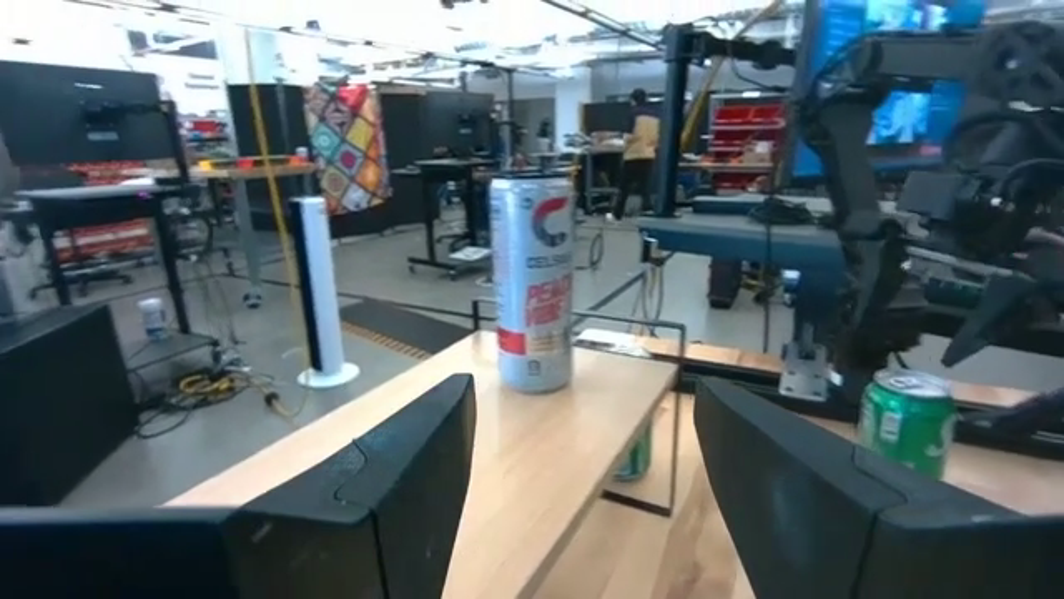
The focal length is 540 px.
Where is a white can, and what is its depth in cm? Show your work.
Location: (153, 308)
Edges: (149, 298), (159, 338)
Apparent size = sqrt((159 - 149)^2 + (338 - 298)^2) = 41 px
True size ≈ 23.0 cm
Distance from the camera = focal length * true size / apparent size = 540 * 23.0 / 41 = 302.9 cm
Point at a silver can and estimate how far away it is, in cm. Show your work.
Location: (534, 215)
Edges: (532, 173), (532, 391)
Apparent size = 391 - 173 = 218 px
True size ≈ 15.3 cm
Distance from the camera = focal length * true size / apparent size = 540 * 15.3 / 218 = 37.9 cm
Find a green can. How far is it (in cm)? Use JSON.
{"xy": [906, 423], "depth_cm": 43.1}
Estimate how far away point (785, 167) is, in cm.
91.8
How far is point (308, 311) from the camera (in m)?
2.610
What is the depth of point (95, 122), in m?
2.352
